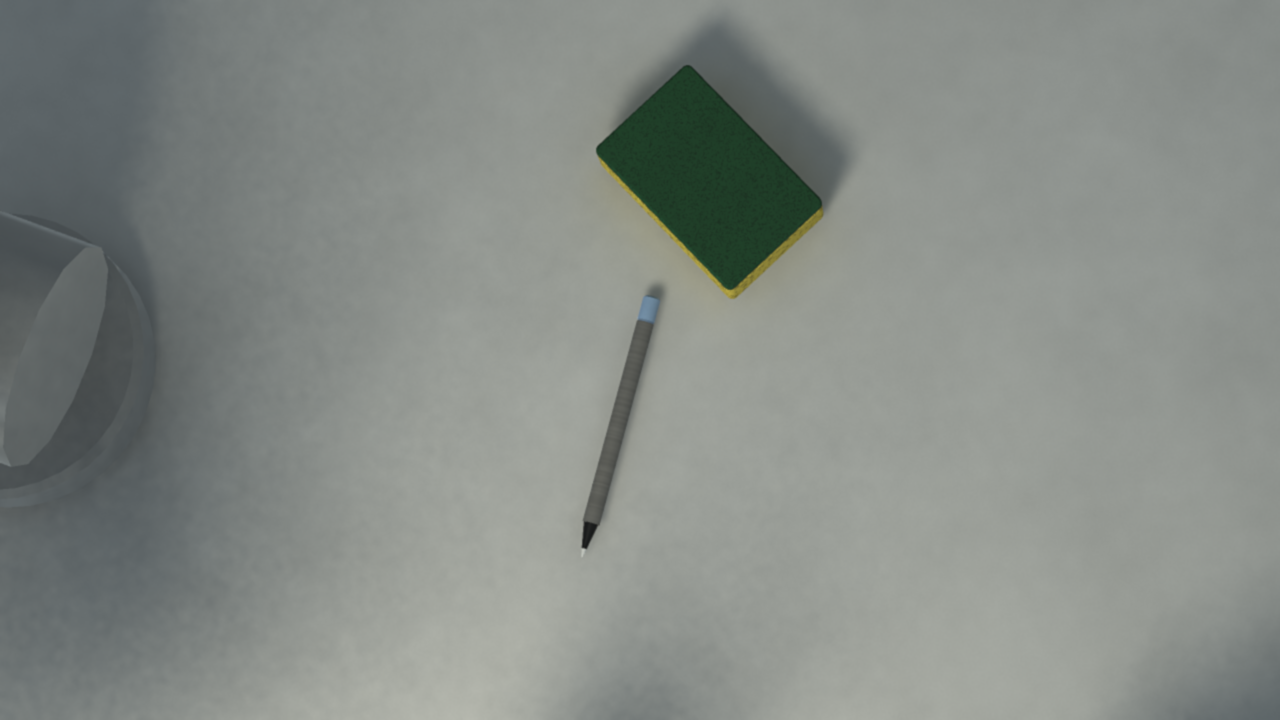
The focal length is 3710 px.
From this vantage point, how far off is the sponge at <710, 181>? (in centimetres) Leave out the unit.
175
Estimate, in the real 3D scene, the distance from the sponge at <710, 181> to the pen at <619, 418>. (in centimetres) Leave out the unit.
12
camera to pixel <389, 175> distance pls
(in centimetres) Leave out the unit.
179
